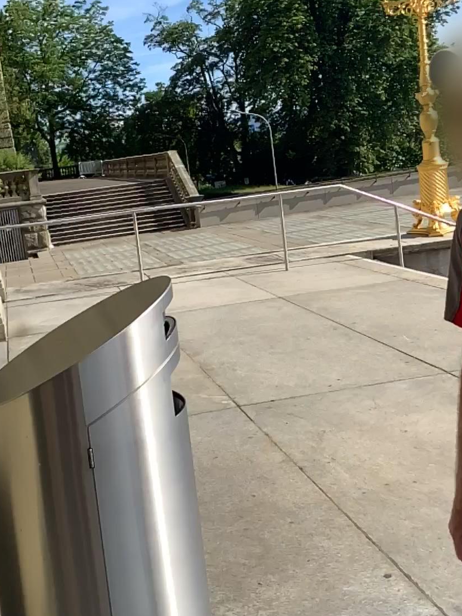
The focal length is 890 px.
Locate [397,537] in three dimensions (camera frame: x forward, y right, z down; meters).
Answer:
(3.50, 0.64, 0.88)

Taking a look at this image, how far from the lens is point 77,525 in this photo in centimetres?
191

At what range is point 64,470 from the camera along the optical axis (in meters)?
1.89

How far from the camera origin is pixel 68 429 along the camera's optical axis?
188 centimetres

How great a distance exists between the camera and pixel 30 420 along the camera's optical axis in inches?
73.3

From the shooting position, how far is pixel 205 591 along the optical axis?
10.5 feet

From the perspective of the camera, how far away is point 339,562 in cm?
334

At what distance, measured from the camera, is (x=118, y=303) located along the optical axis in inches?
83.3

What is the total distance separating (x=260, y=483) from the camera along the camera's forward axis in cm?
414

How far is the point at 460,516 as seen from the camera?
5.60 ft
